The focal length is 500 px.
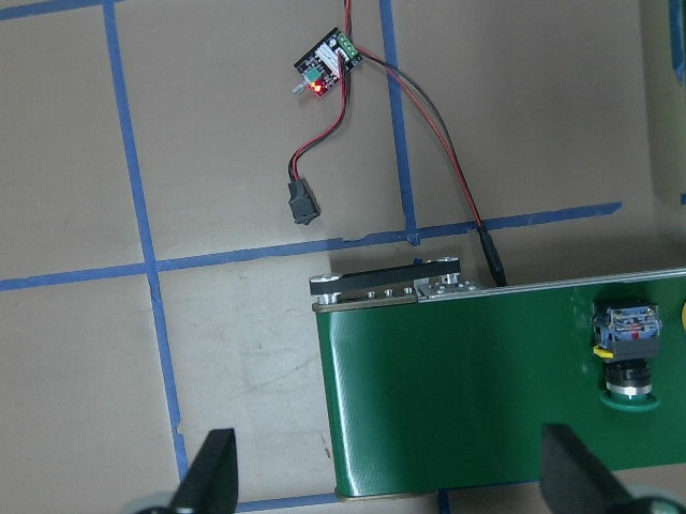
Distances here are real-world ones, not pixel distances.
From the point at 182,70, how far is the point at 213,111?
45mm

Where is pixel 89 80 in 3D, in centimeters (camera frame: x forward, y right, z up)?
(43.9, -22.7, 15.8)

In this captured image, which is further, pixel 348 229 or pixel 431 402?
pixel 348 229

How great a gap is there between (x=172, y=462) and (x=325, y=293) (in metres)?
0.241

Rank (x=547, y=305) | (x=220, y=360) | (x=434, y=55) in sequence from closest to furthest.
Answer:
1. (x=547, y=305)
2. (x=434, y=55)
3. (x=220, y=360)

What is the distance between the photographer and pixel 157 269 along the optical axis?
1.488ft

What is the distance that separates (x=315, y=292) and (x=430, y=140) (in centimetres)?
17.1

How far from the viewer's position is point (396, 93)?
433 millimetres

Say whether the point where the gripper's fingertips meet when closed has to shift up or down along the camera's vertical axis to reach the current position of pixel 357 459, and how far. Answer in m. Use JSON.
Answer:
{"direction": "down", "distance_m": 0.100}

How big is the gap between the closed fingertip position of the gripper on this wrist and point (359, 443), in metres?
0.243

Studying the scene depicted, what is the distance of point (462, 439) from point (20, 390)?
40.7 centimetres

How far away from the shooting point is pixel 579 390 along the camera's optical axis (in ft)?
1.250

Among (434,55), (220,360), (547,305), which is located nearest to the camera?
(547,305)

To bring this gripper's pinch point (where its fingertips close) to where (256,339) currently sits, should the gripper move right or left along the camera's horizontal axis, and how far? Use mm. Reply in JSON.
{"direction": "left", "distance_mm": 95}

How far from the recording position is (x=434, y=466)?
38.8cm

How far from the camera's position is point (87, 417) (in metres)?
0.469

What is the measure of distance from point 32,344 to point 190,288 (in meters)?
0.160

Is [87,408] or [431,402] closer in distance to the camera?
[431,402]

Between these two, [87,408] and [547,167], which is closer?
[547,167]

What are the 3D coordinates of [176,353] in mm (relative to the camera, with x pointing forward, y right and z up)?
(461, -157, -88)

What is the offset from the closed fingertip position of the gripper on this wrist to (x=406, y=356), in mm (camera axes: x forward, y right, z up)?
(220, 34, -17)

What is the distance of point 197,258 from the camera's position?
0.452 m

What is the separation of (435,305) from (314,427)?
179 millimetres

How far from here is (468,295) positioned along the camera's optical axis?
37.7 cm

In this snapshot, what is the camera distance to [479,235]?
44.1 cm

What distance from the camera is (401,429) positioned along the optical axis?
1.266 feet

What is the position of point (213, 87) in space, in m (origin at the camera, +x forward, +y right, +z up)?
(0.436, -0.116, 0.151)
